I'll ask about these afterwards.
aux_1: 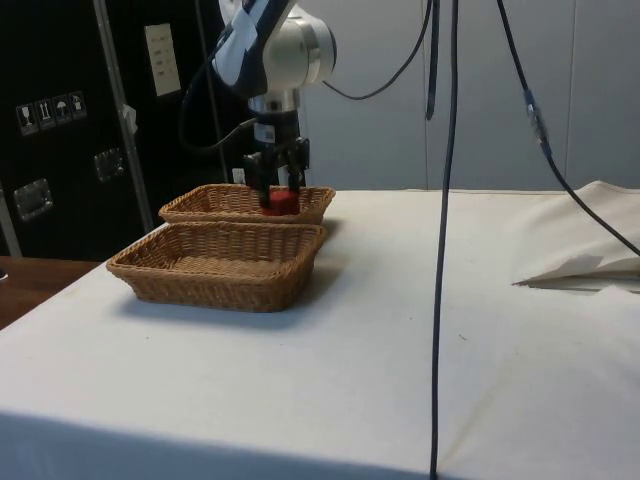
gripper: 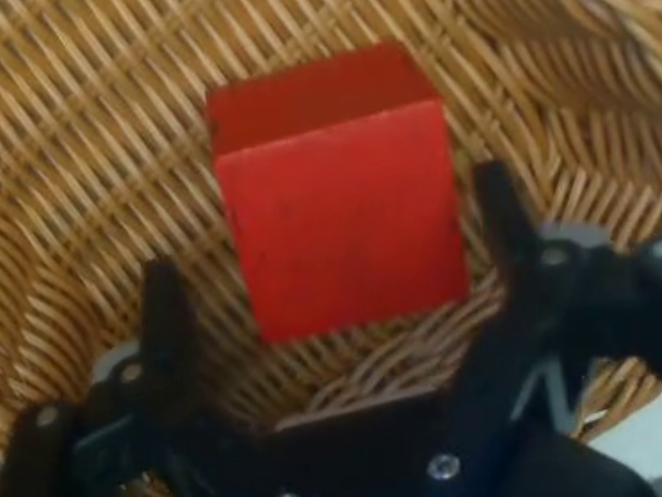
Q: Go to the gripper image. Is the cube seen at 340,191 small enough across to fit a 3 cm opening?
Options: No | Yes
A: No
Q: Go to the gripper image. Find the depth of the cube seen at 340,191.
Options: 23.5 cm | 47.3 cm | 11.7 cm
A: 23.5 cm
